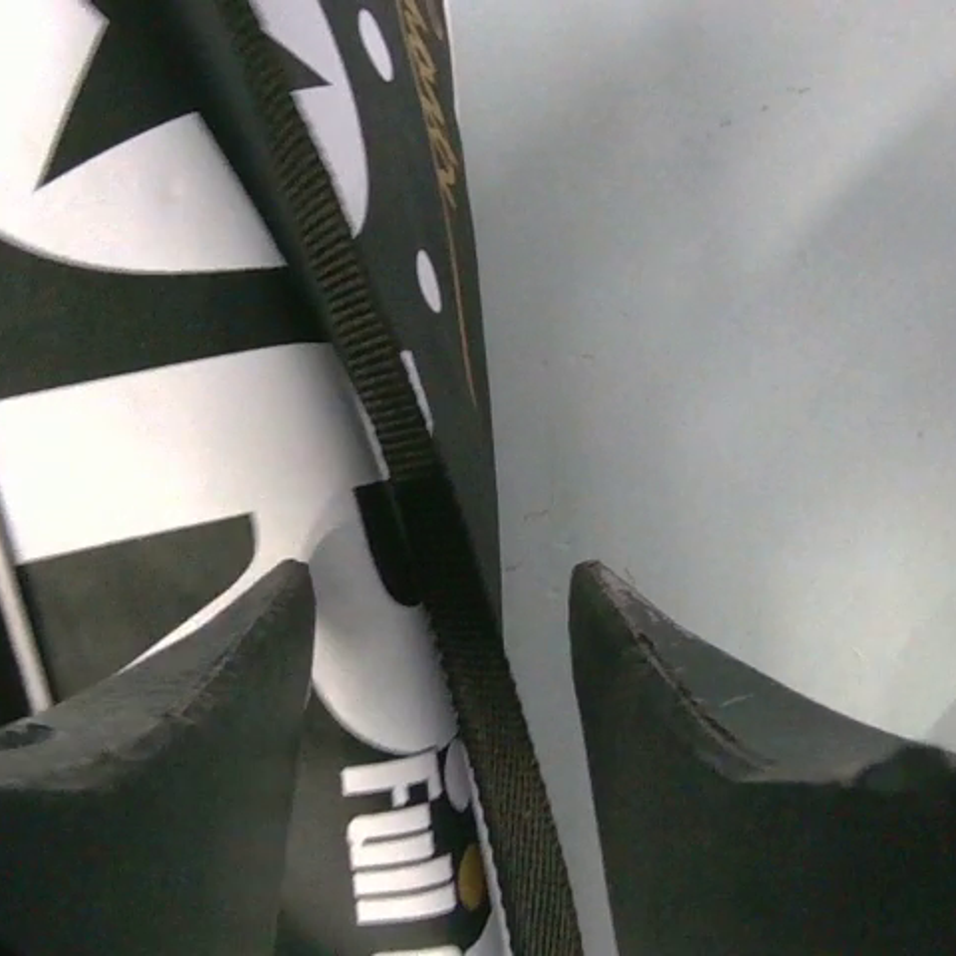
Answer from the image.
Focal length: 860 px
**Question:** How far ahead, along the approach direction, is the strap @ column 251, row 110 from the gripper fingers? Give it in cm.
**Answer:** 6.4

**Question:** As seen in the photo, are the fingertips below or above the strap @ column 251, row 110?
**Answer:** below

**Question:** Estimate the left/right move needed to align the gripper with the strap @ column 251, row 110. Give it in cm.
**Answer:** left 3.3

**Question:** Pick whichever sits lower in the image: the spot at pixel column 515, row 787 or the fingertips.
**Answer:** the spot at pixel column 515, row 787

